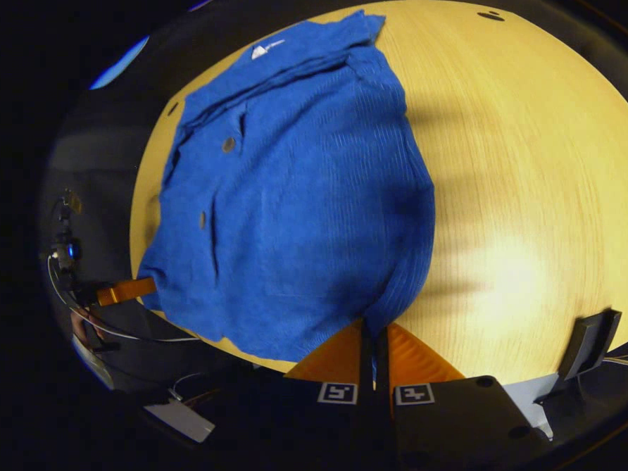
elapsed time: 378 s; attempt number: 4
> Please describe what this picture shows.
A wide-angle view shows a blue garment with buttons spread on a light wooden table, with the orange fingers of a gripper at its lower edge and another orange-tipped device at the left.
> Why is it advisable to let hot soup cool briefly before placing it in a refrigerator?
Very hot soup can warm the refrigerator's interior and the food stored near it.
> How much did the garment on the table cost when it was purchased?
The photograph does not reveal the purchase price of the garment.
> Does the point @ (543, 189) or point (442, 380) sit farther from the camera? Format: JSON
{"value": "point @ (543, 189)"}
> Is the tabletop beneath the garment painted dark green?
No, the tabletop is a light, yellowish wood tone.
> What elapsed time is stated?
378 s
> How far does the shirt @ (290, 216) lie from the point of view of this shot in centimetres? Format: JSON
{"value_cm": 19.8}
